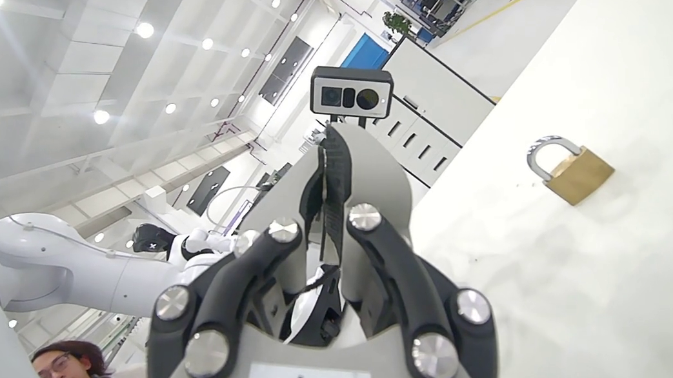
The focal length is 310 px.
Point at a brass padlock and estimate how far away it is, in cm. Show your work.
Location: (579, 173)
Endpoints: (549, 188), (581, 147)
Size in pixels = √((581 − 549)² + (188 − 147)²) = 52 px
Actual size ≈ 4.2 cm
Depth = focal length × actual size / size in pixels = 310 × 4.2 / 52 = 25.0 cm
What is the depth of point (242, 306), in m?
0.073
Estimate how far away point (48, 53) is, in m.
3.537
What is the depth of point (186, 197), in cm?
657.8
